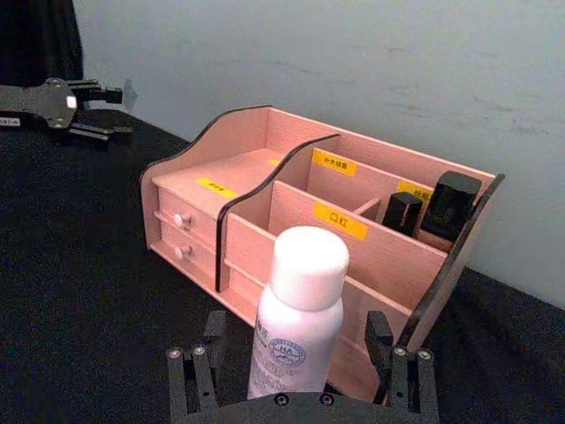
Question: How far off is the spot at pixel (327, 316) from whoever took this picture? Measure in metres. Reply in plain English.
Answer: I'd say 0.163 m.

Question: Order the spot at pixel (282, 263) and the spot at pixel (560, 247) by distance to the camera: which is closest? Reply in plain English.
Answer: Pretty sure it's the spot at pixel (282, 263).

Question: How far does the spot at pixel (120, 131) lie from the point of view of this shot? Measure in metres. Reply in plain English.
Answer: Estimated at 0.368 m.

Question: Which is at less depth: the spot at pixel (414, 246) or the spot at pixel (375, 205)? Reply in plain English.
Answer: The spot at pixel (414, 246), it seems.

